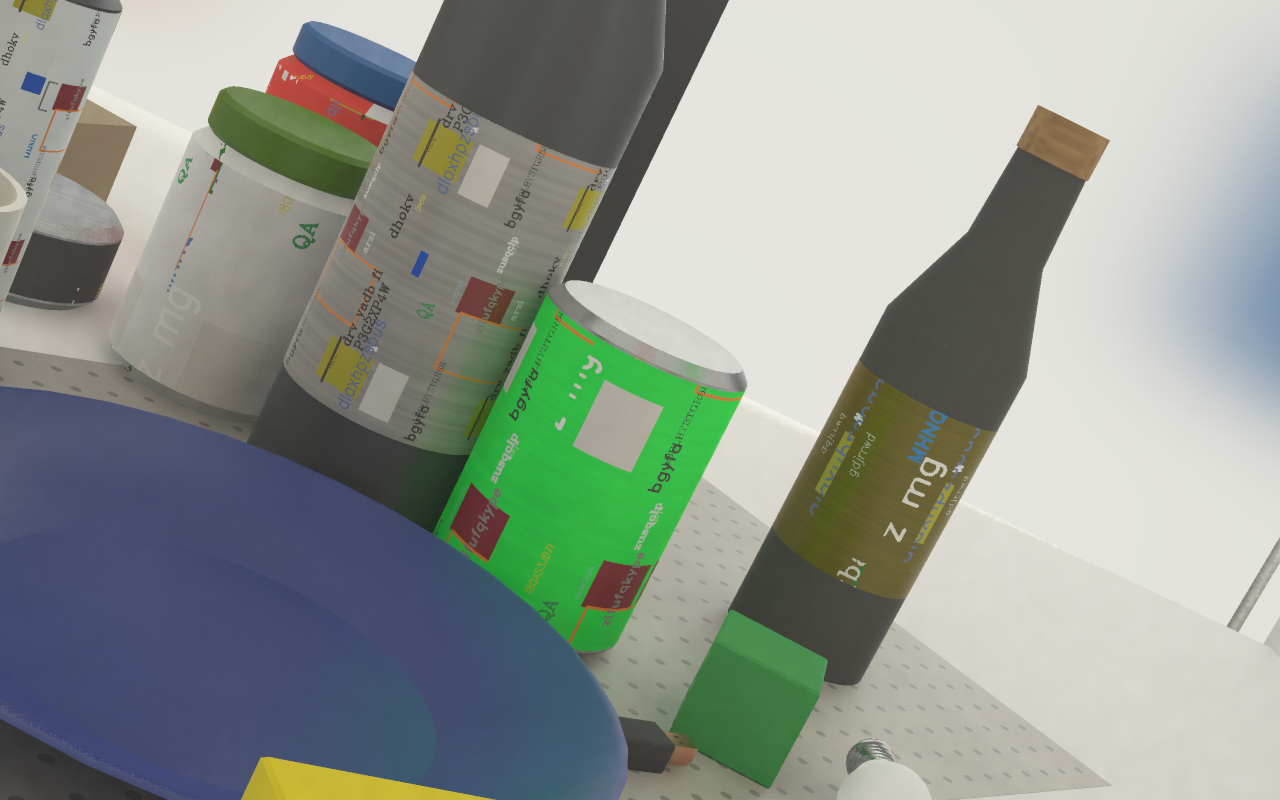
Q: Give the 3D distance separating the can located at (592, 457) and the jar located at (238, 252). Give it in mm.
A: ~158 mm
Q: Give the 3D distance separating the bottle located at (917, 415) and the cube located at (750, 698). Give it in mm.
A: ~151 mm
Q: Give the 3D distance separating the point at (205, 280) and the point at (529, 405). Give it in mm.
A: ~139 mm
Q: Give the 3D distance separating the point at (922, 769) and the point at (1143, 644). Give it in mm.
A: ~382 mm
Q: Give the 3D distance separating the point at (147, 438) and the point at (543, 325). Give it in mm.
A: ~131 mm
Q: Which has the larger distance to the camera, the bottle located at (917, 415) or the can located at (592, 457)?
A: Farther: the bottle
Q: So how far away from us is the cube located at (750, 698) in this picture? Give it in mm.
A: The camera is 600 mm from the cube located at (750, 698).
